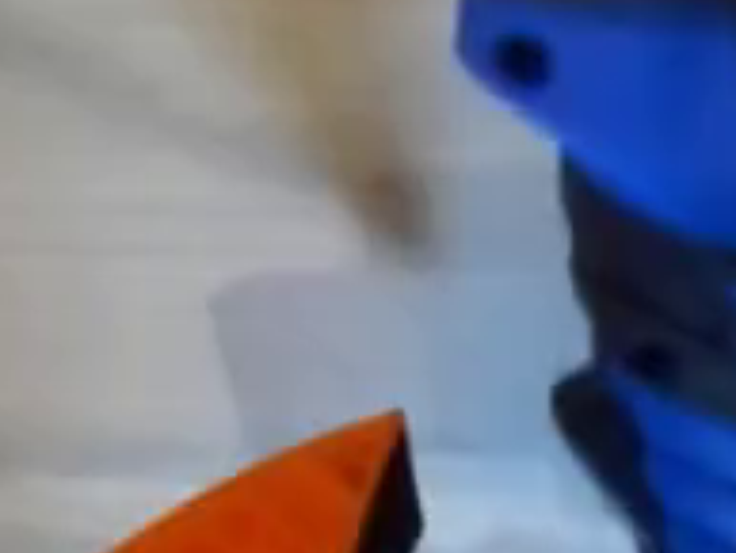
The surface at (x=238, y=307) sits 223 mm from the camera.
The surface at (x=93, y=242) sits 220 mm from the camera.
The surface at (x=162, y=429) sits 237 mm from the camera.
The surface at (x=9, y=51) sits 207 mm from the camera.
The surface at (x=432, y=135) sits 204 mm from the camera.
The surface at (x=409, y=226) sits 212 mm from the camera.
